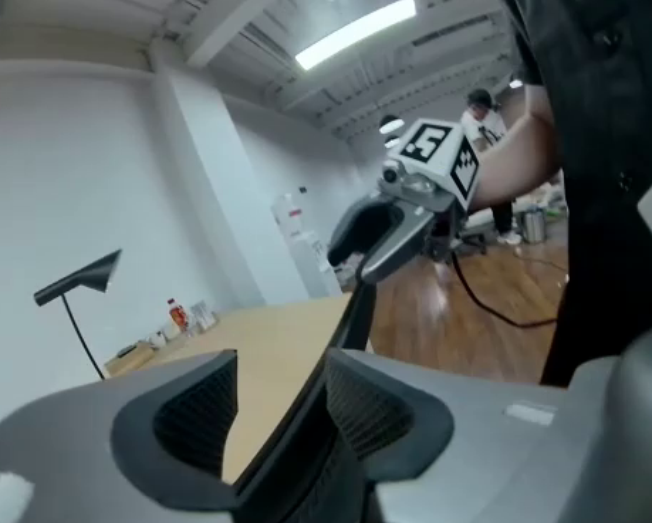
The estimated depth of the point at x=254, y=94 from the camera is 2.3 m.
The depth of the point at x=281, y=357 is 0.6 m.
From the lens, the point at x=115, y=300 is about 0.8 m away.
